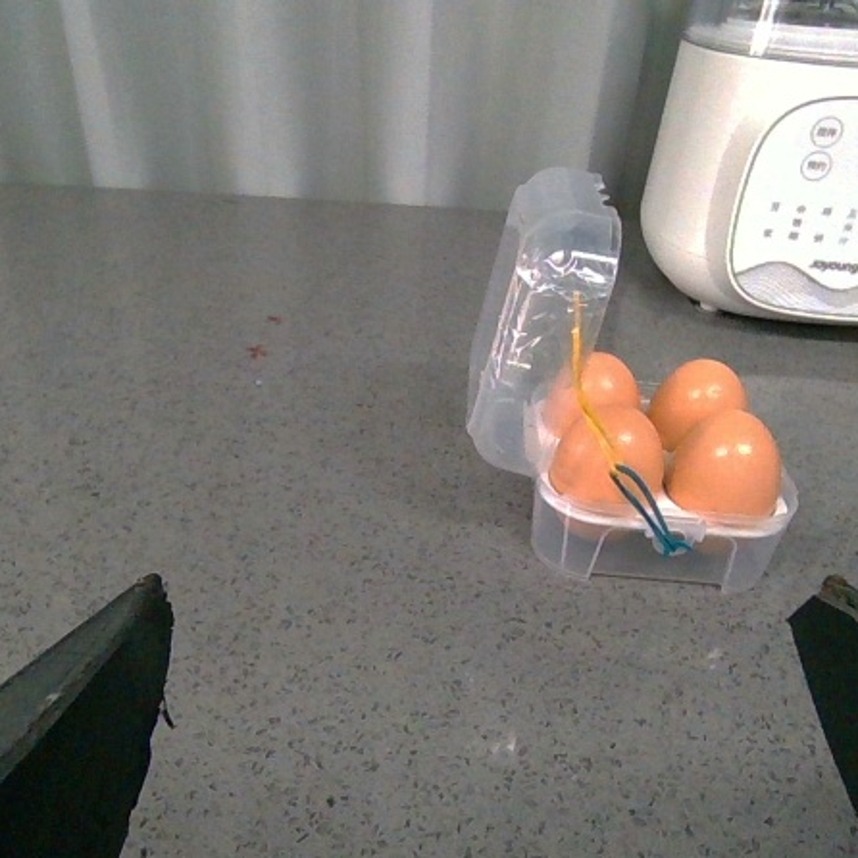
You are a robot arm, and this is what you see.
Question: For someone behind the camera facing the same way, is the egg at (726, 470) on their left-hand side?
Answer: No.

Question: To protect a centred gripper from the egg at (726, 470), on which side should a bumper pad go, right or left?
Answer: Right.

